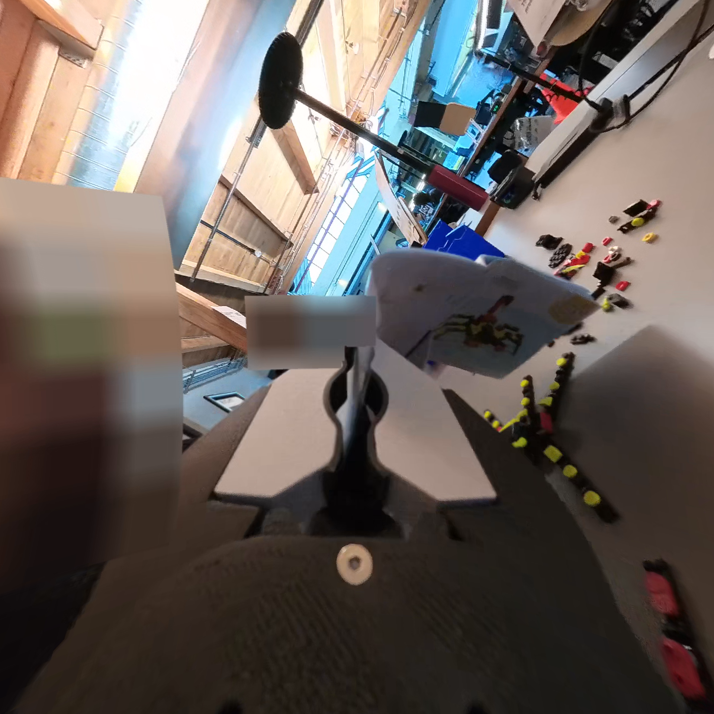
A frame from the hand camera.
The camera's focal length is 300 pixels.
Prompt: Distance of pixel x=297, y=543 from the lens? Use inches. Return JSON.
Response: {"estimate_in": 2.1}

Prompt: Tell me how far into the scene pixel x=403, y=288 sits, measured from the camera. Use inches. Return JSON.
Response: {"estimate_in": 6.4}

Prompt: how far away is the instruction booklet at x=475, y=320 from the camera in this shot
Use inches. Return JSON.
Response: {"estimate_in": 8.5}

Prompt: Estimate the camera's range to pixel x=588, y=481. Use inches. Return JSON.
Response: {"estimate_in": 7.4}

